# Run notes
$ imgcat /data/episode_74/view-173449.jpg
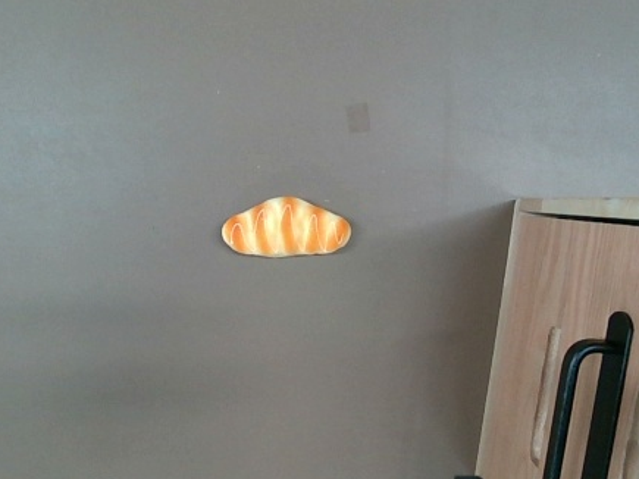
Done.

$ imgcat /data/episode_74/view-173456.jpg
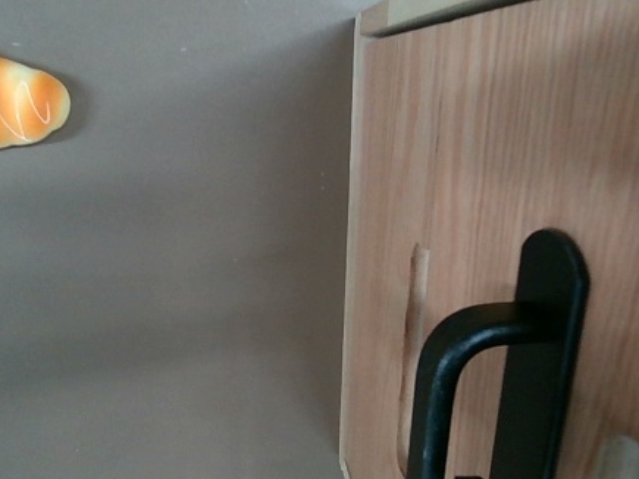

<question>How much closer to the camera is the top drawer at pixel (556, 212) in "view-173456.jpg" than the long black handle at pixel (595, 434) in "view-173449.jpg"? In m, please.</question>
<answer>0.239</answer>
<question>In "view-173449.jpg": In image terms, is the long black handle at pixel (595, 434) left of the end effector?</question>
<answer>No</answer>
